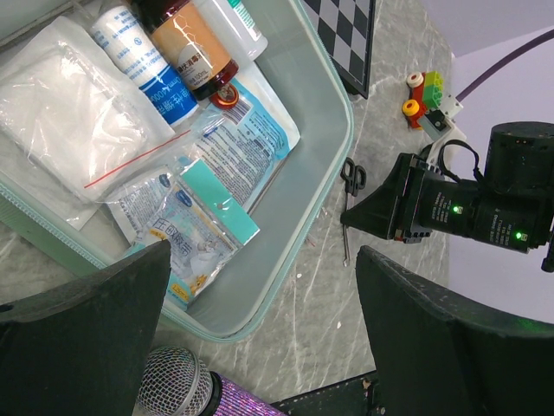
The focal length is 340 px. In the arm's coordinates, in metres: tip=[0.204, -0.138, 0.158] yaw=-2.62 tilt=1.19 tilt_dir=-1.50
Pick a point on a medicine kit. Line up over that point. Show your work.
Medicine kit: pixel (303, 217)
Where the gripper would land: (133, 246)
Gap right in the image: about 0.111 m
Gap up in the image: about 0.024 m
Image right, in the arm's axes = (cos(yaw), sin(yaw)) = (cos(-2.62), sin(-2.62)) = (-0.867, -0.498)
Image up, in the arm's axes = (-sin(yaw), cos(yaw)) = (0.498, -0.867)
Move = gap right * image right + gap up * image up = 0.111 * (-0.867, -0.498) + 0.024 * (0.498, -0.867) = (-0.084, -0.076) m
Goal = tip + move = (0.204, -0.138) + (-0.084, -0.076) = (0.120, -0.214) m
Distance to move = sqrt((-0.084)^2 + (-0.076)^2) = 0.113 m
Lined up already (within 0.02 m)? 0.113 >= 0.02, so no
